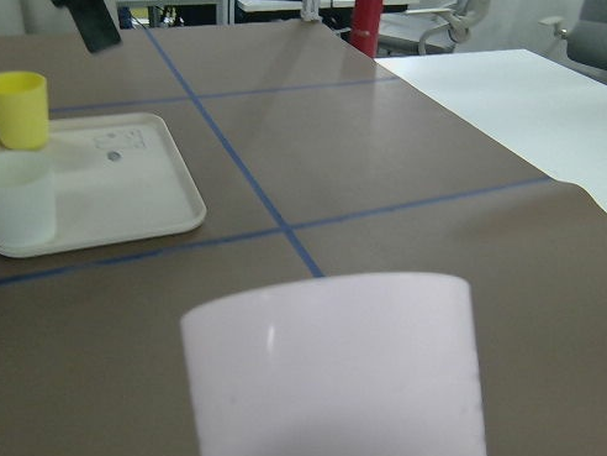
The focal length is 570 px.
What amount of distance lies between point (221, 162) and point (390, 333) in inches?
26.48

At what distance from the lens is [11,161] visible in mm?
572

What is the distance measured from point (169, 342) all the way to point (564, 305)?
1.257 feet

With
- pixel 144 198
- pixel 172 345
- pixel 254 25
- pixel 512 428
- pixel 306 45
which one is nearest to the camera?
pixel 512 428

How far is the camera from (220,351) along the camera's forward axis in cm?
11.6

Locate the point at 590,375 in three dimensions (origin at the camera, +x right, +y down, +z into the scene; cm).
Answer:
(24.8, 12.7, 49.1)

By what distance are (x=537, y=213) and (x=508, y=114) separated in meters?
0.611

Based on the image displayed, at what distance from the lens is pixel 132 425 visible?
1.365 ft

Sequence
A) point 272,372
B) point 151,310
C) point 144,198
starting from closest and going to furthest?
point 272,372 < point 151,310 < point 144,198

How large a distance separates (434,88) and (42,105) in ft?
2.980

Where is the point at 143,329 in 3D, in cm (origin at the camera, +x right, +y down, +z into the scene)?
(-14.0, 8.9, 49.8)

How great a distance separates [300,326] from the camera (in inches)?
4.30

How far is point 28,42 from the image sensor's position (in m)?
1.104

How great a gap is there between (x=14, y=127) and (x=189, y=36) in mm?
577

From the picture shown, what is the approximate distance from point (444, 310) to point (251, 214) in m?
0.552

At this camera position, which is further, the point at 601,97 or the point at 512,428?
the point at 601,97

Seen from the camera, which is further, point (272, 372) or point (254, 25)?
point (254, 25)

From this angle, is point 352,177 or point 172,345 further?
point 352,177

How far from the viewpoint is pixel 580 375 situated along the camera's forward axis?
490 mm

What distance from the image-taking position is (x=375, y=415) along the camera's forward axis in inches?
4.21

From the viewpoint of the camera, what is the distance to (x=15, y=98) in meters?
0.695

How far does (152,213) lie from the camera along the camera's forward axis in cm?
64.8

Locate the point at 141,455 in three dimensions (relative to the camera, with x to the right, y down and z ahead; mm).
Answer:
(-114, 160, 397)
